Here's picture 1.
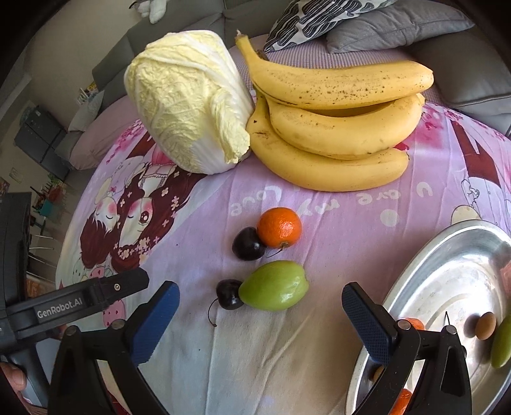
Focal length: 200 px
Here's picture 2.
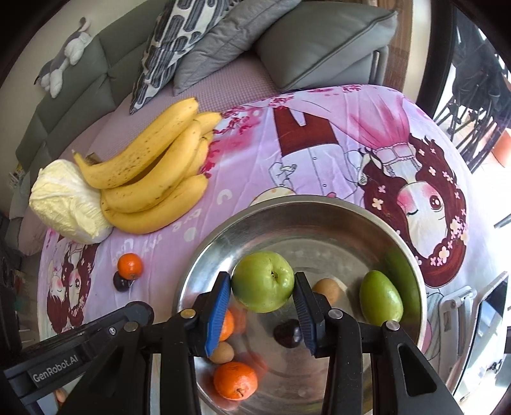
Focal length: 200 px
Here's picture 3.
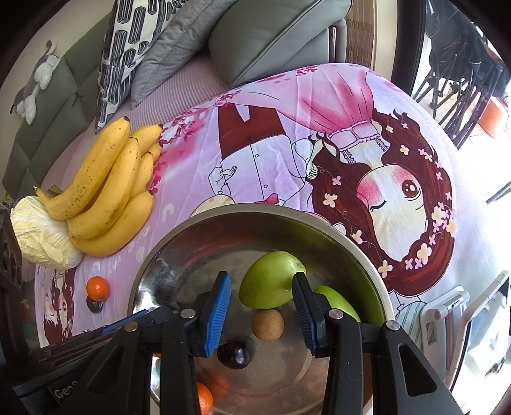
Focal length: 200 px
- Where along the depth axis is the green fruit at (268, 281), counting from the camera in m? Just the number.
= 0.130
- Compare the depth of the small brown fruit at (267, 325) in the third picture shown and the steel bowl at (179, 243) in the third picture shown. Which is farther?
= steel bowl
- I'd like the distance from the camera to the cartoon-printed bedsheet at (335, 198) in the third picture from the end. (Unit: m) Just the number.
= 0.179
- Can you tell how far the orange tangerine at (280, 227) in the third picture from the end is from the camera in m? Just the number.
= 0.154
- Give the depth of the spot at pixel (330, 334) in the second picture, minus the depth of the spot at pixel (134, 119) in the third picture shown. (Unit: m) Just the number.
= -0.263
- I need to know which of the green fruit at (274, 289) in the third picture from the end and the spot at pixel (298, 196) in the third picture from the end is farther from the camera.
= spot at pixel (298, 196) in the third picture from the end
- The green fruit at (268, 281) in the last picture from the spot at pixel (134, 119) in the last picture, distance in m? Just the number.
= 0.450
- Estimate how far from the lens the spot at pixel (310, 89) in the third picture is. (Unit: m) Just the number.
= 0.224
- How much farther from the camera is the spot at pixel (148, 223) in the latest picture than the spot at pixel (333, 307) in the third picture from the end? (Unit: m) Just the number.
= 0.082
